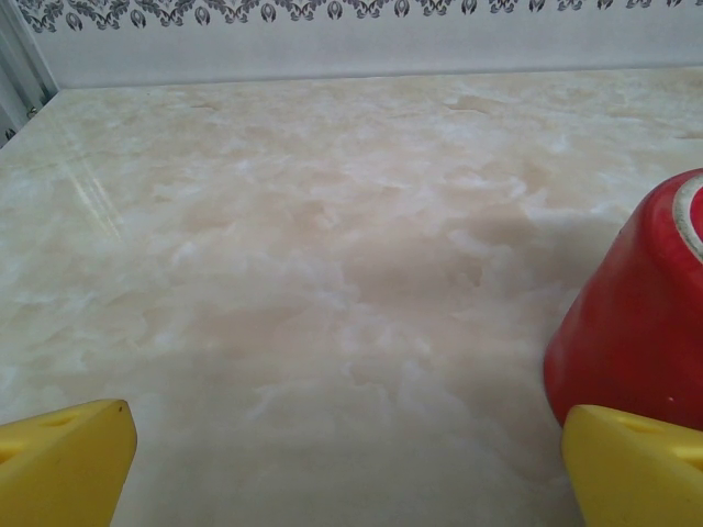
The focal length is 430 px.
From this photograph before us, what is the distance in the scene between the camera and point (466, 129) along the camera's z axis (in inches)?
12.46

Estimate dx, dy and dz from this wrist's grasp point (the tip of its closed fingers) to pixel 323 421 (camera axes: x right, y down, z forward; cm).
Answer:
(-0.9, 2.6, 7.6)

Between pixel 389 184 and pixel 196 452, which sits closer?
pixel 196 452

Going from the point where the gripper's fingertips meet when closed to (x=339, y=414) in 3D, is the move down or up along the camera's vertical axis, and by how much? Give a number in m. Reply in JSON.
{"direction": "down", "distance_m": 0.024}

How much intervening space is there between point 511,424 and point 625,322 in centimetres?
6.2

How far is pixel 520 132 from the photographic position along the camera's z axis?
310 mm

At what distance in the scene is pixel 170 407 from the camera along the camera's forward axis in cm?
17.7

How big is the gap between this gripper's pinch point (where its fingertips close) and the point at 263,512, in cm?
8.0

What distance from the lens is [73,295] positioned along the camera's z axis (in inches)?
8.70

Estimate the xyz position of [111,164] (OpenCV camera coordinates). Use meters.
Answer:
(-0.166, -0.073, 0.305)

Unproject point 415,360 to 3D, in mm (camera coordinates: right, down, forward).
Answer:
(31, 40, 187)

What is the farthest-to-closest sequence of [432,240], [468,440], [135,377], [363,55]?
[363,55]
[432,240]
[135,377]
[468,440]

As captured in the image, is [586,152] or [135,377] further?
[586,152]

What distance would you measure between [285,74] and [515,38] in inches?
8.68

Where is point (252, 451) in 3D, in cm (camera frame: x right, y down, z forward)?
(-3.5, 7.0, 16.3)

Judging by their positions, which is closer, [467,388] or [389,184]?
[467,388]

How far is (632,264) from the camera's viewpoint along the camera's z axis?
0.12m

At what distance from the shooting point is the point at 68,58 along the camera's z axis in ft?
1.36

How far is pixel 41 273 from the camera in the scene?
0.23 meters

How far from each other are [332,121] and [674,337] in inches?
10.74

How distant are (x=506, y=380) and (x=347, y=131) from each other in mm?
216

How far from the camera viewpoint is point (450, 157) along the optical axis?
0.956 ft

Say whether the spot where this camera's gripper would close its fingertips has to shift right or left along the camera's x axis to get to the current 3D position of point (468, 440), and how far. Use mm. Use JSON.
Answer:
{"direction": "right", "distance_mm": 46}

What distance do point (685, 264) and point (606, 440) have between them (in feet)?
0.19

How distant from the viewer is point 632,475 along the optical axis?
7.2cm

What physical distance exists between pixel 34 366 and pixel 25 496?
158 mm

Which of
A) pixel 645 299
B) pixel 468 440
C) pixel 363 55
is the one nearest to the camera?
pixel 645 299
